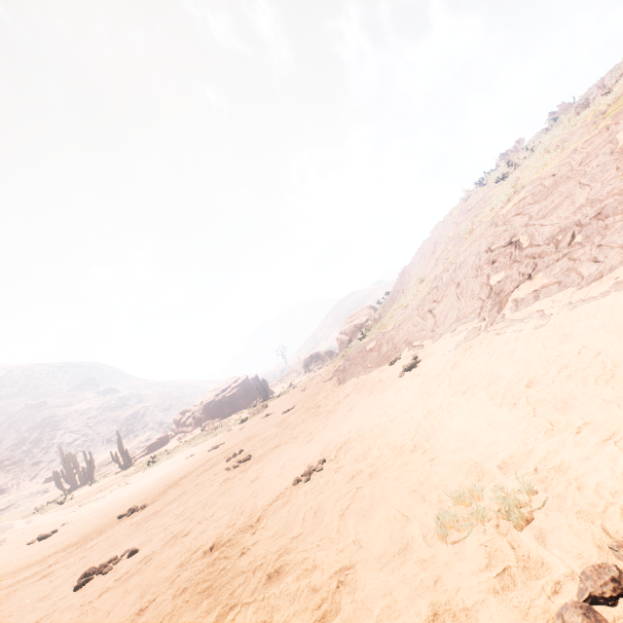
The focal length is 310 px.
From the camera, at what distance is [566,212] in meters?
5.74

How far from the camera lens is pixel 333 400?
9.94 m

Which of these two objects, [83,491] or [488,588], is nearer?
[488,588]

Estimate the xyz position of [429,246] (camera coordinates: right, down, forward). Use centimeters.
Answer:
(568, -311, 1497)

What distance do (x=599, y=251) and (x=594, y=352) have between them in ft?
7.79

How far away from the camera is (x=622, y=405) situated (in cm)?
235

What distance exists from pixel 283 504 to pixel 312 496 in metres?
0.46

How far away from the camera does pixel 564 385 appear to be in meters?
3.04

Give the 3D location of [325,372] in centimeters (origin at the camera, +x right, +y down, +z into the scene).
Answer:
(69, 295, 1512)

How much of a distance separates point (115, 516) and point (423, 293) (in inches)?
434

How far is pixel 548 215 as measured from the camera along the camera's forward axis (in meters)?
6.13

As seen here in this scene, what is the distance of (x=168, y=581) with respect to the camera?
3.10 metres

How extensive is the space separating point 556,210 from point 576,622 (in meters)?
6.90

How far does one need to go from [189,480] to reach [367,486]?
6.84m

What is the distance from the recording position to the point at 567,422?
252 centimetres

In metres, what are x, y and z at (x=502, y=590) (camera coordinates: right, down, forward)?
(0.91, 1.33, 1.48)

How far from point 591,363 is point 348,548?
2.88 meters

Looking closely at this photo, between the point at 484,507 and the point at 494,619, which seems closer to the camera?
the point at 494,619

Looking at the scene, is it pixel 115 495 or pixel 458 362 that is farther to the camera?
pixel 115 495

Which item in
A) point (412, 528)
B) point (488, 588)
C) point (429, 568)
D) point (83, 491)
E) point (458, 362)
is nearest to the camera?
point (488, 588)

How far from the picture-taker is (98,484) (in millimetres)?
26844

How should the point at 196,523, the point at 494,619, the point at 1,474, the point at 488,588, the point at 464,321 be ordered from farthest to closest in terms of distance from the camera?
the point at 1,474 > the point at 464,321 > the point at 196,523 > the point at 488,588 > the point at 494,619

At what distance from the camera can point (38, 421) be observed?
70438 mm
